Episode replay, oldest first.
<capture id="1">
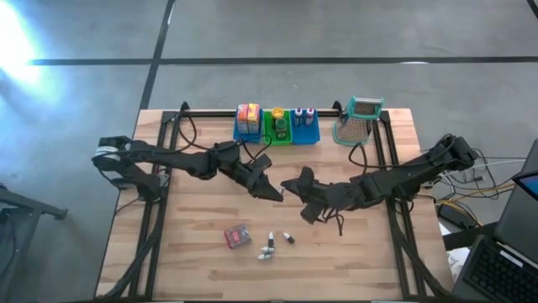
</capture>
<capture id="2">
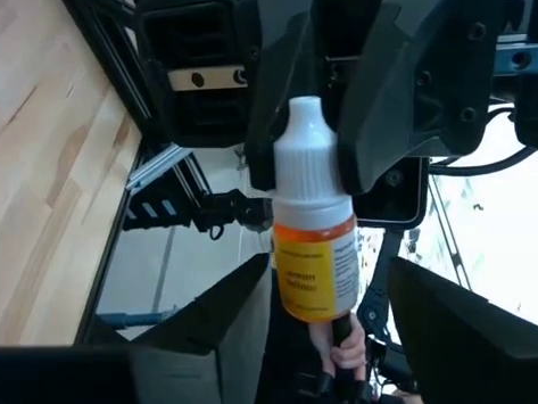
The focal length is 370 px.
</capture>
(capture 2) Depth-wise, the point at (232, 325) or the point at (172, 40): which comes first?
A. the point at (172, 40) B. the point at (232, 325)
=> B
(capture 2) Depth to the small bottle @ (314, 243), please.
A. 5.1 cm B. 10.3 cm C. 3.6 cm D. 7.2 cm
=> D
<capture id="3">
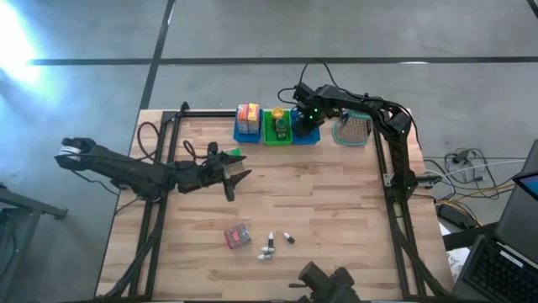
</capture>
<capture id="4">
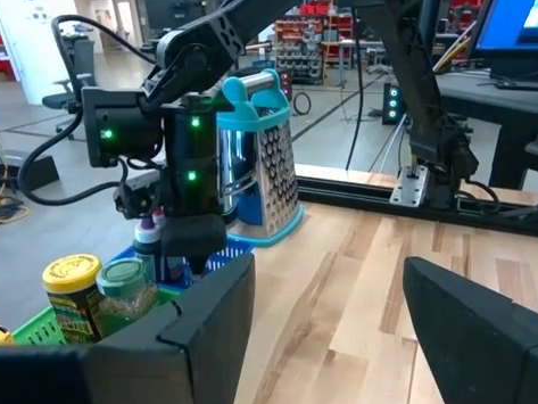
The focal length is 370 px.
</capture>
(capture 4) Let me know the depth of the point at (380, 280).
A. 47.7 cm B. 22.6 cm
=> A
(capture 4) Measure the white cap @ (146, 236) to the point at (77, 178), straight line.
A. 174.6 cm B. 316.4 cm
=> B
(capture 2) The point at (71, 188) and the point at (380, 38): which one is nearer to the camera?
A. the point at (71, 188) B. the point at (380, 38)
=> B
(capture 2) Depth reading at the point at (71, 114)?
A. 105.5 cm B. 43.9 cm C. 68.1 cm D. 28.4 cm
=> B
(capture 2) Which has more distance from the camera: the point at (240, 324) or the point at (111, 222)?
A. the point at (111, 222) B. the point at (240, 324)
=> A
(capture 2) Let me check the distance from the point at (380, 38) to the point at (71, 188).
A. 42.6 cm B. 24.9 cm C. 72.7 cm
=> A
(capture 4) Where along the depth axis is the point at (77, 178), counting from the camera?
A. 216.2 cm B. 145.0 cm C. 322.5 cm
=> C
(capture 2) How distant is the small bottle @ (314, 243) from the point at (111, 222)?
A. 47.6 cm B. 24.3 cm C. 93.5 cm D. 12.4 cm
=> A
